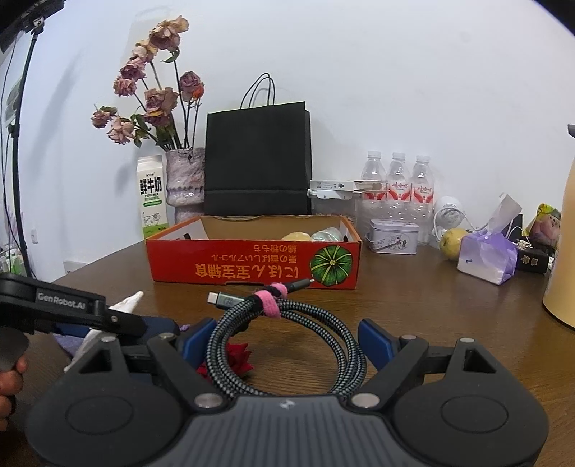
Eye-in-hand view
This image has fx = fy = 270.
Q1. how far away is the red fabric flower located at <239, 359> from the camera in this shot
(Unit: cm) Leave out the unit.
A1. 20.0

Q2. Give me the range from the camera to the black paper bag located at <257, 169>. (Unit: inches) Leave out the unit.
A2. 22.7

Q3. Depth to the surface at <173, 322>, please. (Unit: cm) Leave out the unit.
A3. 22.9

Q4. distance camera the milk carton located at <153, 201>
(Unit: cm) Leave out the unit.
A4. 61.0

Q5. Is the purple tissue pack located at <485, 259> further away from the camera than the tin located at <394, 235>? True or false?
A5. false

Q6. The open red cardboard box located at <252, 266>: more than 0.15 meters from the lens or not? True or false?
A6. true

